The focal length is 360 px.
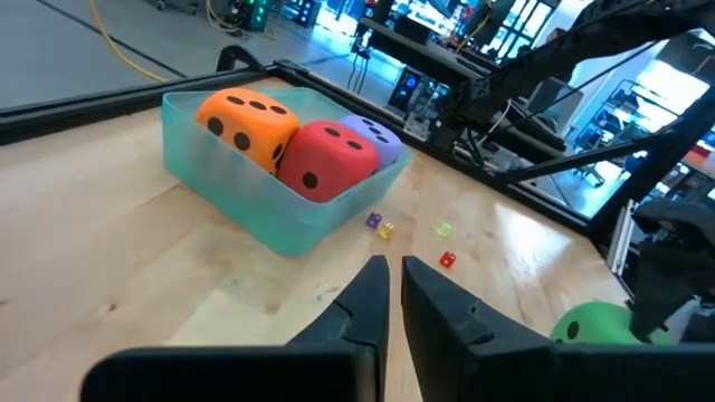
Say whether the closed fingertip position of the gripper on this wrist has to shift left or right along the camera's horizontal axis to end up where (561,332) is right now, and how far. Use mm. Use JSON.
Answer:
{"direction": "right", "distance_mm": 174}

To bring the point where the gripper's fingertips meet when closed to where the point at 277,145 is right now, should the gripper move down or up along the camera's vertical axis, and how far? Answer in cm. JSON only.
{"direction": "up", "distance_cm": 7.5}

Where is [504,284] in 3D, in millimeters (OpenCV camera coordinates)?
(177, 97, 443)

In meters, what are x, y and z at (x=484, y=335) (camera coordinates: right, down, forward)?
(0.021, 0.022, 0.061)

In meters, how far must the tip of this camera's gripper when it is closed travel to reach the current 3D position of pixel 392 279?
0.254

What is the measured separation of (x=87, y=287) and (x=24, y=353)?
0.152 feet

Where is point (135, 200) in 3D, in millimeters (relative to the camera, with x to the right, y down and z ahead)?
(-186, -4, 298)

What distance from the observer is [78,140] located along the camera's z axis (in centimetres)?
32.8

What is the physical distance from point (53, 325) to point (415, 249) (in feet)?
1.052

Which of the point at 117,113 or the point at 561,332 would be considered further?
the point at 117,113

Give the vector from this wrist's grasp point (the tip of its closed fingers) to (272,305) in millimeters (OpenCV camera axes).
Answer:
(-76, 56, 162)

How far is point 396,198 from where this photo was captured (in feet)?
1.666

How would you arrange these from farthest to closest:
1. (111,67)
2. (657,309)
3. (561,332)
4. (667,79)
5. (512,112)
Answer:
(667,79) → (111,67) → (512,112) → (561,332) → (657,309)

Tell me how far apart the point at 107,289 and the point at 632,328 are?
39.1 centimetres

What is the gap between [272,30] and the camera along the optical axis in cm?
496.3

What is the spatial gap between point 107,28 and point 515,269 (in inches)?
141.28

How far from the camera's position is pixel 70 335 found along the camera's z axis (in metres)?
0.198

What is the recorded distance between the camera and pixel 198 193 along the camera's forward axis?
1.109ft

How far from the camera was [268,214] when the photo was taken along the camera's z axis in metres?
0.306

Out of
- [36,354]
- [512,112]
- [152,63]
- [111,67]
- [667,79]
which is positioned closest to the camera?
[36,354]

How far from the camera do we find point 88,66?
7.482 ft

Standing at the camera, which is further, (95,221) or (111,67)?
(111,67)

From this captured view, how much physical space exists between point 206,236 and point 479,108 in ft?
1.808

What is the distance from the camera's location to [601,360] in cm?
3.5

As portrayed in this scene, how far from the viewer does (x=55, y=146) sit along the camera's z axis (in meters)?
0.309

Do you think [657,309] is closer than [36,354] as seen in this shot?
No

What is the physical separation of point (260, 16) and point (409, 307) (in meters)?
5.370
